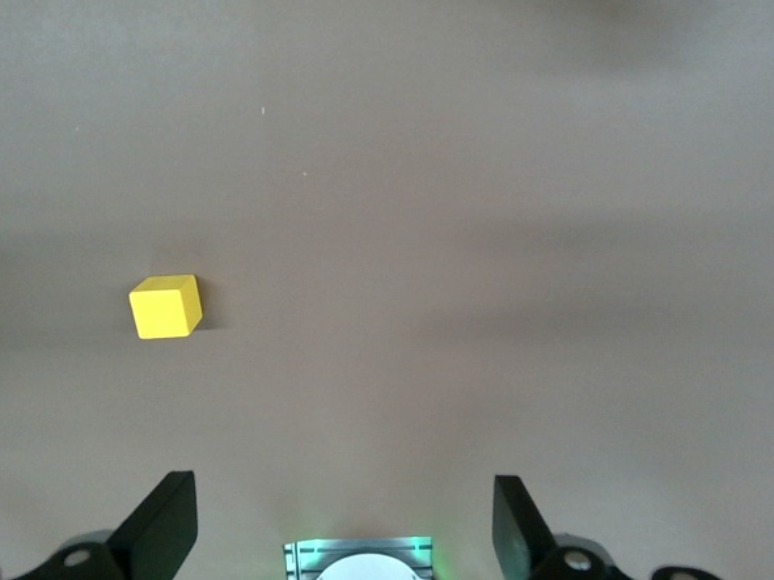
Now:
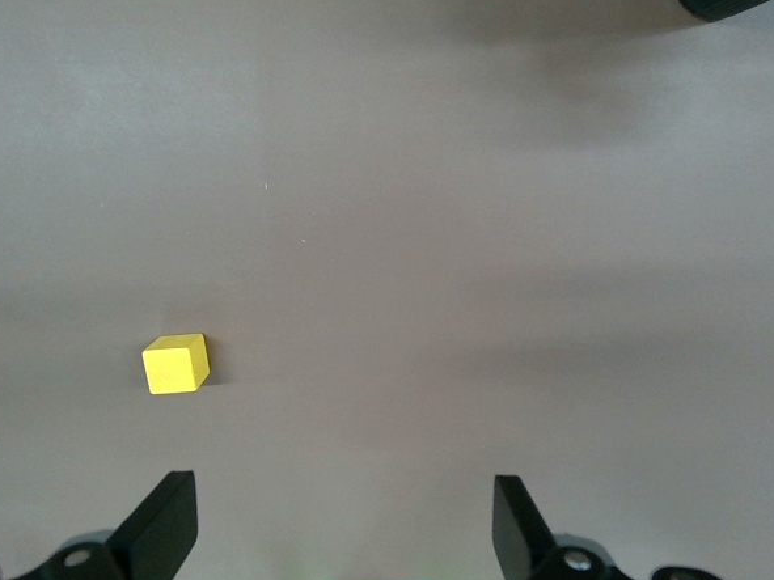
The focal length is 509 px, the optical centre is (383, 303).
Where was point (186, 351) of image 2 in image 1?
[177, 293]
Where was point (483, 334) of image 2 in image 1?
[495, 279]
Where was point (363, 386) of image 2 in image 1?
[366, 333]
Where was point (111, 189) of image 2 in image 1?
[88, 110]
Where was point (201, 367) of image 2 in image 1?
[193, 310]
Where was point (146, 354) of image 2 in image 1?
[133, 295]
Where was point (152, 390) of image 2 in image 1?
[141, 335]
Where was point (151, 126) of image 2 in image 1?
[131, 36]
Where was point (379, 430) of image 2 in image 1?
[382, 378]
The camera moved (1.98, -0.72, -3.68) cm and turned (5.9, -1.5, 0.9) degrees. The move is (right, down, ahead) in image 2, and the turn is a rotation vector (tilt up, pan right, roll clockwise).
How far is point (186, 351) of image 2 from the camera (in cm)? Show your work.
Same point in image 1: (177, 293)
Lens distortion: small
Without the rotation = (177, 293) rotated by (-5.9, 1.5, -0.9) degrees = (192, 348)
Parallax in x = 192 − 186 = 6 px, too small to triangulate
Depth ≈ 51.1 cm
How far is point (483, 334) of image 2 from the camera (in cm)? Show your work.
Same point in image 1: (495, 279)
Lens distortion: small
Without the rotation = (495, 279) rotated by (-5.9, 1.5, -0.9) degrees = (509, 330)
Parallax in x = 509 − 483 = 26 px
Pixels from centre = 509 − 383 = 126 px
Depth = (focal length × move right − pixels from centre × move ahead) / parallax = (509 × 1.98 − 126 × (-3.68)) / 26 = (1007.82 − (-463.68)) / 26 = 1471.5 / 26 = 56.6 cm
